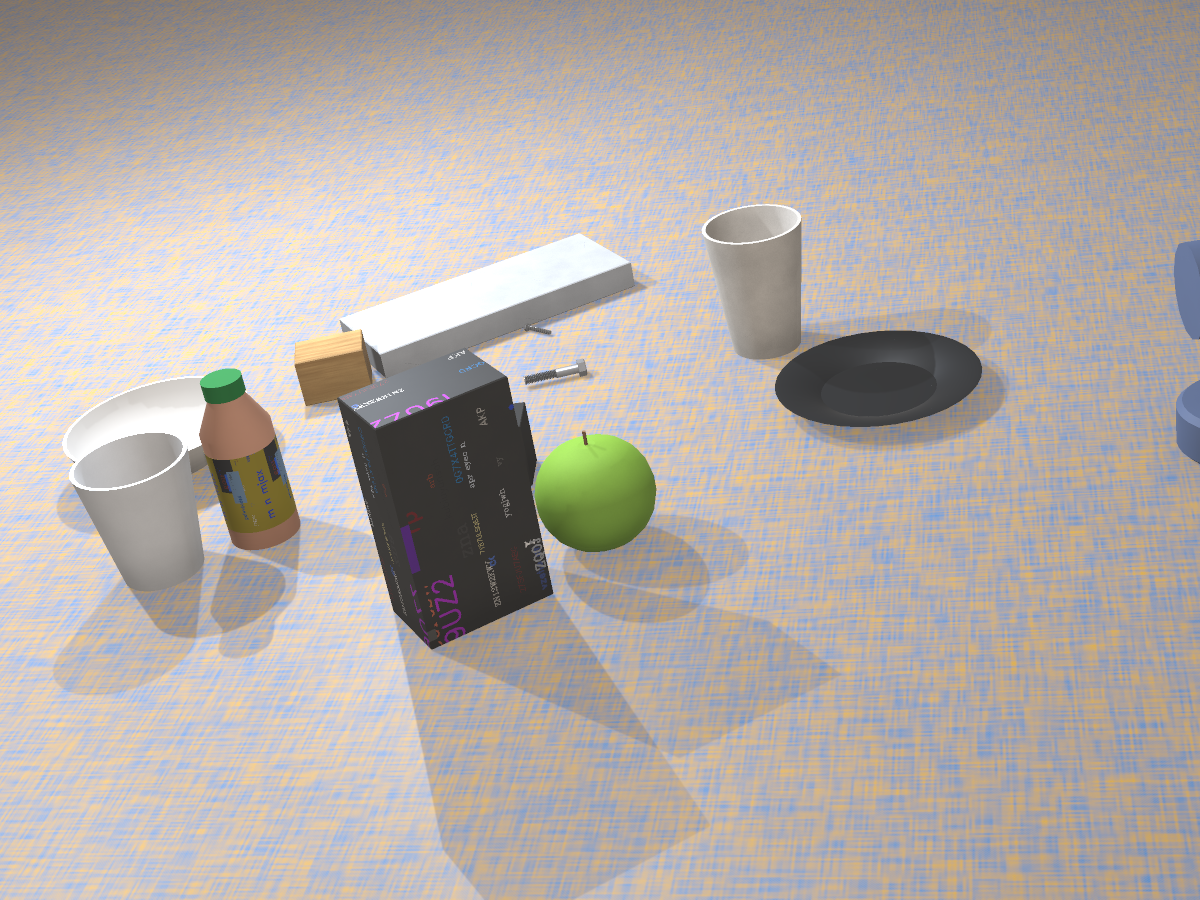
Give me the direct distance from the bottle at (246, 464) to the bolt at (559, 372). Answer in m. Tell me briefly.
Just about 0.30 metres.

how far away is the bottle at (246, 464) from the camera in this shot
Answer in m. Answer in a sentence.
I'd estimate 1.29 metres.

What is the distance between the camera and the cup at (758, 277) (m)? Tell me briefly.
1.41 metres.

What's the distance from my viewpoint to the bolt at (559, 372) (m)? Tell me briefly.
Roughly 1.48 metres from the viewpoint.

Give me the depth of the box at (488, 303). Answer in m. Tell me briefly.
Close to 1.59 metres.

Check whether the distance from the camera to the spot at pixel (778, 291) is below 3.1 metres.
Yes.

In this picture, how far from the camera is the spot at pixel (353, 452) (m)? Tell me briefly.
Estimated at 1.15 metres.

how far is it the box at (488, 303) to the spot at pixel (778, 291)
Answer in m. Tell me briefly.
About 0.29 metres, straight-line.

